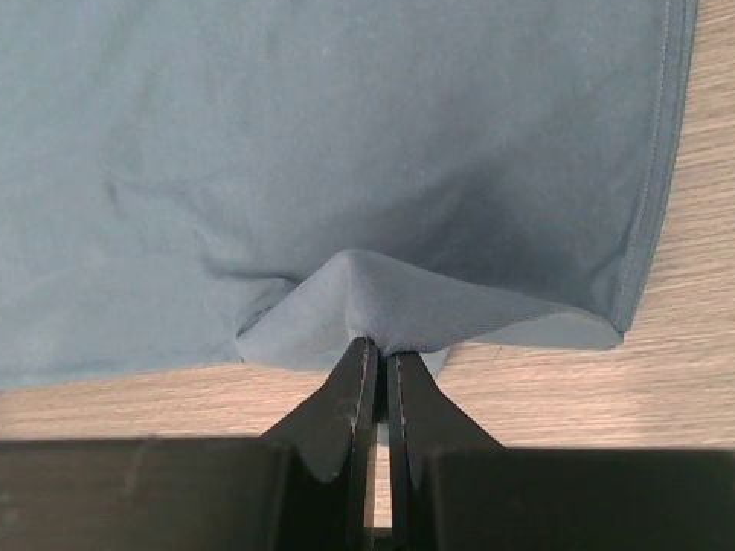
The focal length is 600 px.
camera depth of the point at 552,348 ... 274 millimetres
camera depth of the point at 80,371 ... 395 millimetres
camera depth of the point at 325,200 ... 304 millimetres
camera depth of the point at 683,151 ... 238 millimetres
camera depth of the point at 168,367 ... 365 millimetres
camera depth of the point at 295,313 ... 288 millimetres
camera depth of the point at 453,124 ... 272 millimetres
